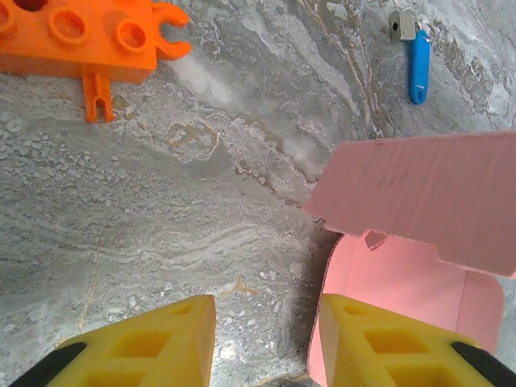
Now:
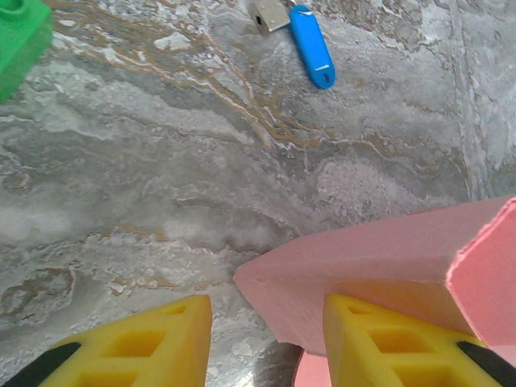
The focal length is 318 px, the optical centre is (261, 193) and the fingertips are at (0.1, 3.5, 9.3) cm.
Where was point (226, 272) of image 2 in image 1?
[308, 202]
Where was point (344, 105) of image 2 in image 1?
[422, 124]
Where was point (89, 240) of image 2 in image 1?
[237, 121]
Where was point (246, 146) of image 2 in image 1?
[353, 115]
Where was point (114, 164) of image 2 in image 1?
[272, 75]
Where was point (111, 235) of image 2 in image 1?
[251, 126]
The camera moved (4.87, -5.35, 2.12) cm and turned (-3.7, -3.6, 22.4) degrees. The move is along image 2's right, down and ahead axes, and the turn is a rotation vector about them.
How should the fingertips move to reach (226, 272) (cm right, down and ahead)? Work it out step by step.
Match in image 1: (308, 202)
Lens distortion: small
With the camera's turn undone = (308, 202) rotated by (3.7, 3.6, -22.4) degrees = (324, 159)
Parallax in y = 159 - 272 = -113 px
Pixels from centre = 159 - 193 = -34 px
Depth = (focal length * move down - pixels from centre * move ahead) / parallax = (318 * (-5.35) - (-34) * 2.12) / (-113) = (-1701.3 - (-72.08)) / (-113) = -1629.22 / (-113) = 14.4 cm
Right of the camera = (x - centre x) * depth / focal length = (226 - 261) * 14.4 / 318 = -1.6 cm
Down from the camera = (y - centre y) * depth / focal length = (272 - 193) * 14.4 / 318 = 3.6 cm
From the fingertips = (right, down, depth) - fingertips = (-1.6, 3.6, 14.4) - (0.1, 3.5, 9.3) = (-1.7, 0.1, 5.1) cm
Between the fingers? no
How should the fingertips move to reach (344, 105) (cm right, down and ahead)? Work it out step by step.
Match in image 1: (422, 124)
Lens distortion: small
With the camera's turn undone = (422, 124) rotated by (3.7, 3.6, -22.4) degrees = (406, 36)
Parallax in y = 36 - 105 = -69 px
Pixels from centre = 36 - 193 = -157 px
Depth = (focal length * move down - pixels from centre * move ahead) / parallax = (318 * (-5.35) - (-157) * 2.12) / (-69) = (-1701.3 - (-332.84)) / (-69) = -1368.46 / (-69) = 19.8 cm
Right of the camera = (x - centre x) * depth / focal length = (344 - 261) * 19.8 / 318 = 5.2 cm
Down from the camera = (y - centre y) * depth / focal length = (105 - 193) * 19.8 / 318 = -5.5 cm
From the fingertips = (right, down, depth) - fingertips = (5.2, -5.5, 19.8) - (0.1, 3.5, 9.3) = (5.1, -9.0, 10.5) cm
Between the fingers? no
